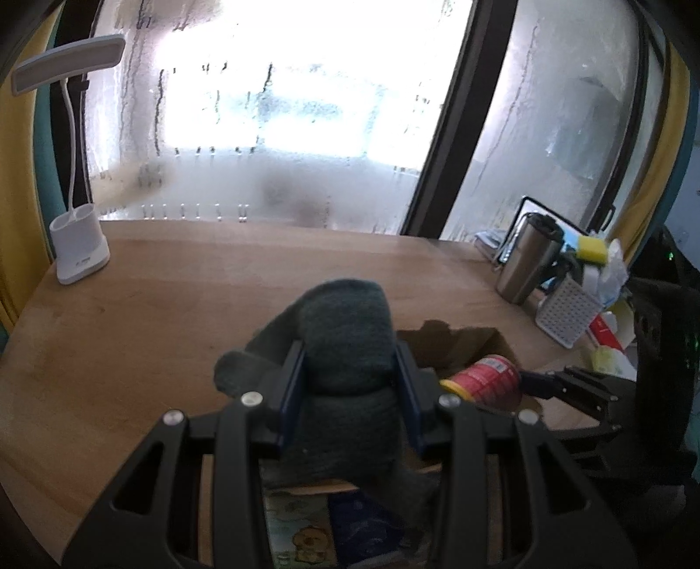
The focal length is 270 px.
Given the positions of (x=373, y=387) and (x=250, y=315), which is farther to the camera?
(x=250, y=315)

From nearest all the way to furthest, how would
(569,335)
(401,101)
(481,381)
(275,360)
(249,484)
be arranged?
1. (249,484)
2. (275,360)
3. (481,381)
4. (569,335)
5. (401,101)

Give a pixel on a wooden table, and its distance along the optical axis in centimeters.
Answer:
[175,298], 28.2 centimeters

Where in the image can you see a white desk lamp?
[79, 250]

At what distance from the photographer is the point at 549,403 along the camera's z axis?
0.278 meters

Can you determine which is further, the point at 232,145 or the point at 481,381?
the point at 232,145

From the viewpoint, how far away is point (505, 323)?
15.65 inches

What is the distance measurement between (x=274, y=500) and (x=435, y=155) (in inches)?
23.77

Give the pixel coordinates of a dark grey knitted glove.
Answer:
(350,333)

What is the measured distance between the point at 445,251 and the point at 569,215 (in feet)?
2.046

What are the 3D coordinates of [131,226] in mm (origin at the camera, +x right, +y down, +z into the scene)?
(-394, -104, 360)

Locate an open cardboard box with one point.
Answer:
(455, 346)

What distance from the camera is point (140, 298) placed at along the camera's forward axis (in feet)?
0.862

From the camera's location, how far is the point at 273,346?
0.398 ft

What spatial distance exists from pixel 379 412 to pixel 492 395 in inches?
4.05

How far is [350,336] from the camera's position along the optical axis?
0.108 metres

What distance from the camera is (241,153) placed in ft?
1.375

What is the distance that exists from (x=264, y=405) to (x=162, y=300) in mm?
286

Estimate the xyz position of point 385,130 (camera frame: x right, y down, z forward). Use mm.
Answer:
(69, -296, 457)

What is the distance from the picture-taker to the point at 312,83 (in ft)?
1.199

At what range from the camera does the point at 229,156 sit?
0.416m
